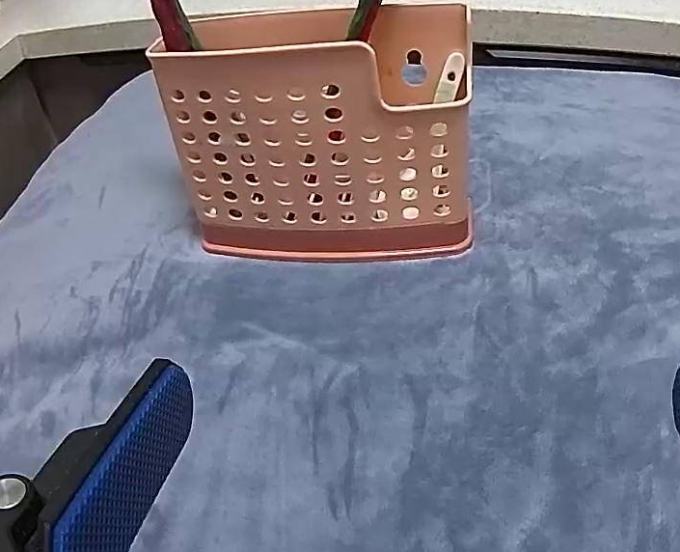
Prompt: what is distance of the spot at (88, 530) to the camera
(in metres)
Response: About 0.081 m

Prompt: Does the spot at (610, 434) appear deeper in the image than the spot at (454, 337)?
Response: No

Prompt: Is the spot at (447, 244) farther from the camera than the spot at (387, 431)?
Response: Yes

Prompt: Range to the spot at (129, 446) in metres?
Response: About 0.097 m

